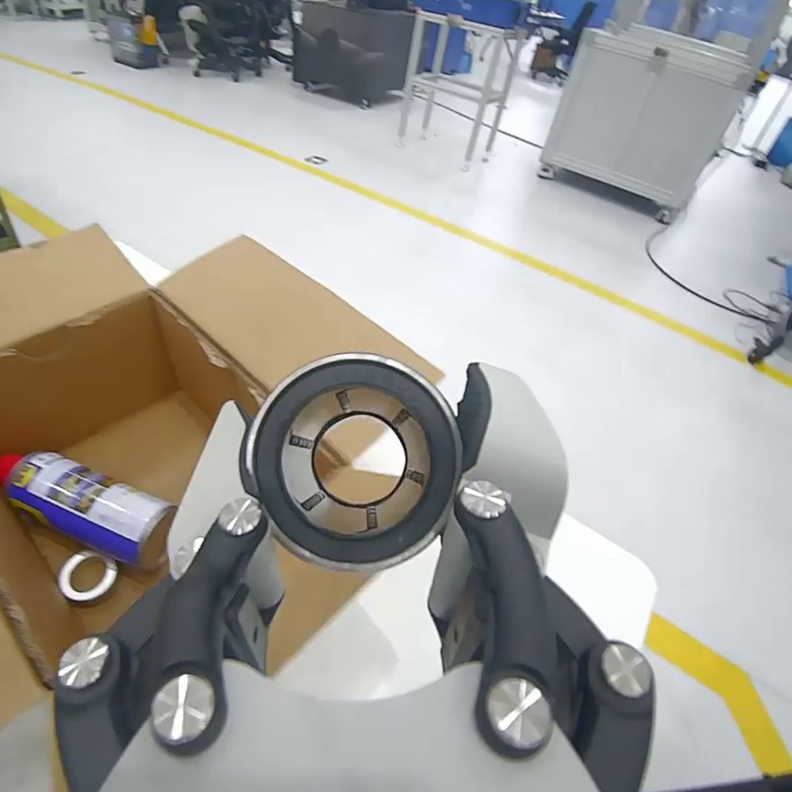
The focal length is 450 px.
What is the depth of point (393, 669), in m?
0.41
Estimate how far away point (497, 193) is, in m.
2.77
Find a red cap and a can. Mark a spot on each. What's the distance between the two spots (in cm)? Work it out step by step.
Red cap: pixel (6, 462), depth ≈ 44.6 cm
Can: pixel (60, 493), depth ≈ 40.9 cm
Offset in the image plane ≈ 8.5 cm
Depth offset = 44.6 − 40.9 = 3.7 cm
Distance = √(offset in the image plane² + depth offset²) = √(8.5² + 3.7²) = 9.3 cm
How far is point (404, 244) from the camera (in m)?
2.22
